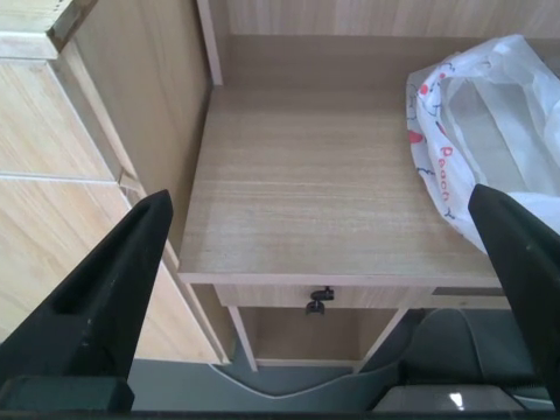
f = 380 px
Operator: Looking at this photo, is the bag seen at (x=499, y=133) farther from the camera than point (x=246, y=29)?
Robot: No
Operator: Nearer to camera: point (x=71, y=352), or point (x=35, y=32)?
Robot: Point (x=71, y=352)
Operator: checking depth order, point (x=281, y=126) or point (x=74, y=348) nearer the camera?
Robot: Point (x=74, y=348)
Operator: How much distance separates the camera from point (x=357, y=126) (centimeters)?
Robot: Roughly 55.9 centimeters
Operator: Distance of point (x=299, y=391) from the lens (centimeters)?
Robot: Roughly 99.4 centimeters
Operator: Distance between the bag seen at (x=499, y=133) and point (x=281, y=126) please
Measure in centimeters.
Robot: Roughly 30.5 centimeters
